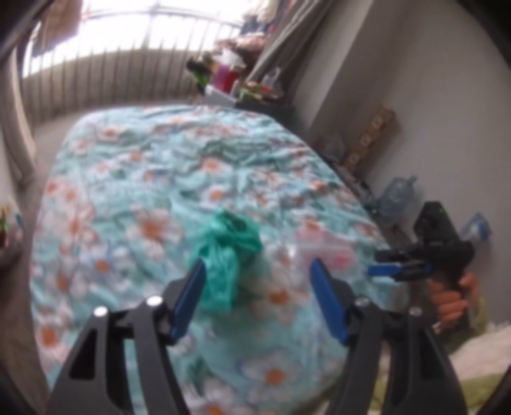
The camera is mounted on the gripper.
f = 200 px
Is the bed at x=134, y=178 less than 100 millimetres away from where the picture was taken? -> No
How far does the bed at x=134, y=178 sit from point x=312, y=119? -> Approx. 1385 millimetres
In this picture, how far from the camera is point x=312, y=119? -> Approx. 1299 millimetres
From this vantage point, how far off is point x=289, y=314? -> Approx. 188 millimetres
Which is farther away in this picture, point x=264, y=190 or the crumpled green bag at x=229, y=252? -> Point x=264, y=190
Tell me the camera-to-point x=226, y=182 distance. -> Approx. 295 millimetres
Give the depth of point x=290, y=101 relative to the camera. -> Approx. 1387 millimetres
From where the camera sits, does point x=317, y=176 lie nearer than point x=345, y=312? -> No
